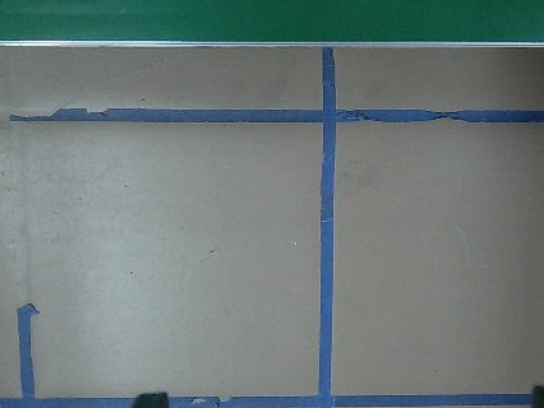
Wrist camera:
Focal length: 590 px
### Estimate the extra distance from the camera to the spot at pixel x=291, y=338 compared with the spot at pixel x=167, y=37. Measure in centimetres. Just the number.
10.8

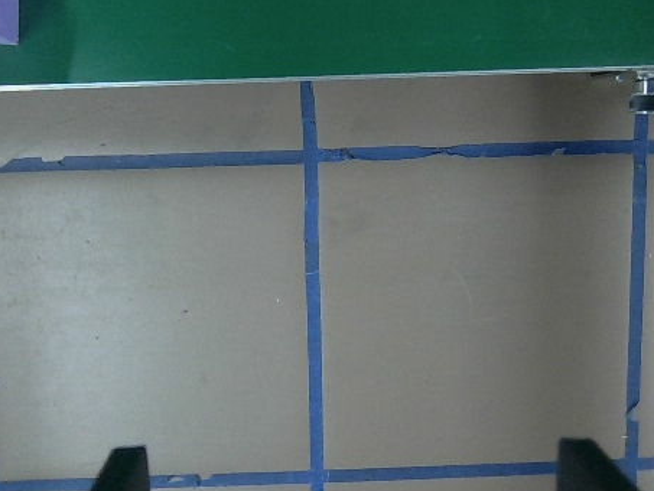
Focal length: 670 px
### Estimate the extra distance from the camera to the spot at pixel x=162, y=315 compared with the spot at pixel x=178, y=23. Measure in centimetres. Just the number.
10.1

